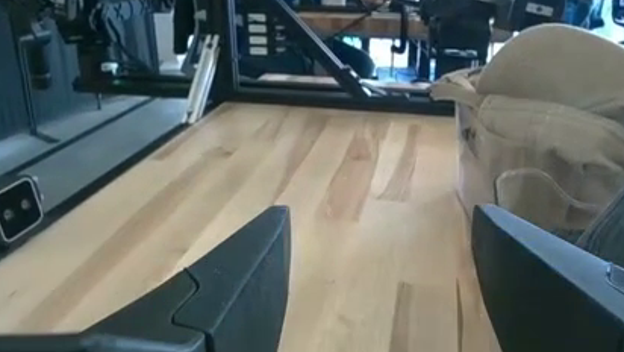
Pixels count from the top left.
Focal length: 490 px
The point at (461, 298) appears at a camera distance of 36cm.
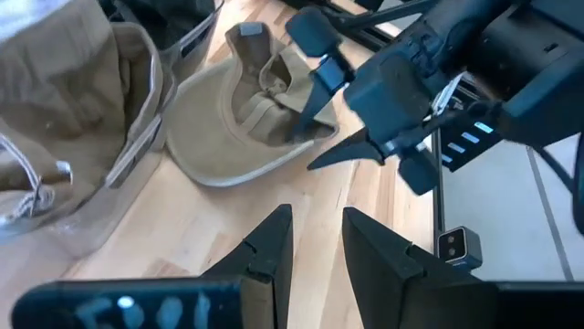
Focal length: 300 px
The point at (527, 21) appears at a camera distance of 19cm.
